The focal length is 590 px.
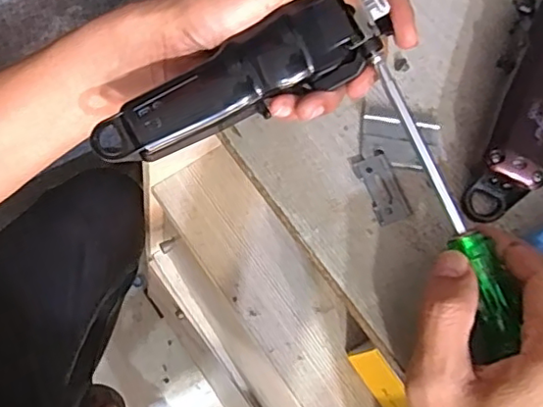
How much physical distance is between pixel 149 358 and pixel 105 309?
0.432 metres

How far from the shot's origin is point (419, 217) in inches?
14.62

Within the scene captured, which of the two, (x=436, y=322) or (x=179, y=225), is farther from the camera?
(x=179, y=225)

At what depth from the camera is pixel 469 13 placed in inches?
16.81

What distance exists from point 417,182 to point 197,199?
30.9cm

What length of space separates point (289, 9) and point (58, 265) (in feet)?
1.453

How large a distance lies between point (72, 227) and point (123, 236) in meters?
0.064

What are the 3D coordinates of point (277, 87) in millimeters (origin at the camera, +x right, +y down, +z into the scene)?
(2, -63, 324)

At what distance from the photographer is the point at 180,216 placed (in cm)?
62.7

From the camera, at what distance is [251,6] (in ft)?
1.026

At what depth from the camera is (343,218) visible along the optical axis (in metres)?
0.363

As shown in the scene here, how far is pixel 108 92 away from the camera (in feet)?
1.160

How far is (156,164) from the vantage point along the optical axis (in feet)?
2.076

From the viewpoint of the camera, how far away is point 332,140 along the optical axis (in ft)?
1.242

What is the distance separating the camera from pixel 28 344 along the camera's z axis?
59.2cm

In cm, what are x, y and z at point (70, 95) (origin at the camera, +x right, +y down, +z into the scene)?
(-12.5, -6.7, 35.0)

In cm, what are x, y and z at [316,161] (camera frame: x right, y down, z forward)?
(2.5, -2.6, 37.3)

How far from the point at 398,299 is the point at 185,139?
0.486ft

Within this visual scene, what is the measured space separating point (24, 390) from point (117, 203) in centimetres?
24.1
